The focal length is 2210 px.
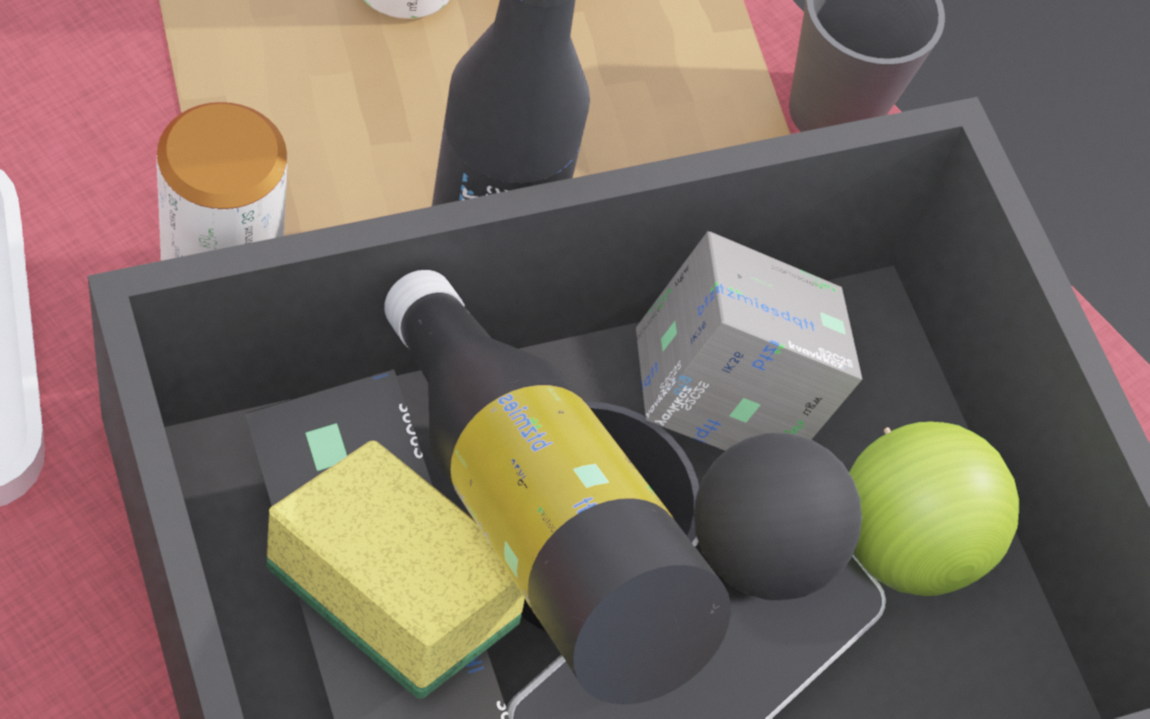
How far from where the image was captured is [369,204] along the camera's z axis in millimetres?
1062

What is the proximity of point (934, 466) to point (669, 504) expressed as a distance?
11.7cm

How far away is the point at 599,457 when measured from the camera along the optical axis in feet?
2.617

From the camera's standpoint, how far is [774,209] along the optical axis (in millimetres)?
995

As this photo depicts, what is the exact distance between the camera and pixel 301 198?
105.8 centimetres

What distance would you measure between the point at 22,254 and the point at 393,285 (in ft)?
0.600

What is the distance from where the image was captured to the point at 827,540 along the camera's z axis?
85.6 centimetres

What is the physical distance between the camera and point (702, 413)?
3.057ft

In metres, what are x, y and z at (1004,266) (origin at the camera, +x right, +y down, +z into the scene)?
(0.189, -0.041, 0.975)

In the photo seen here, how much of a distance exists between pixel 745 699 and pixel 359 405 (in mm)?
199

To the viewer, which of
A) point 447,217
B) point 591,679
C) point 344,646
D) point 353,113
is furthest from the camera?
point 353,113

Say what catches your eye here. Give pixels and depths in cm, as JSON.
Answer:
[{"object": "bottle", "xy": [561, 505], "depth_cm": 77.8}, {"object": "ball", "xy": [777, 516], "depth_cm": 85.0}]

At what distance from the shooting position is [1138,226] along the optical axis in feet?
7.271

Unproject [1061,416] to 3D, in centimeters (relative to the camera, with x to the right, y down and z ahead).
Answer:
(21.0, 2.5, 95.4)

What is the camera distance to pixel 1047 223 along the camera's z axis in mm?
2202

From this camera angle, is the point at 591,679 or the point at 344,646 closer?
the point at 591,679

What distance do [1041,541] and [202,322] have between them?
0.386 m

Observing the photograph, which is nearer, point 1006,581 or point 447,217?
point 447,217
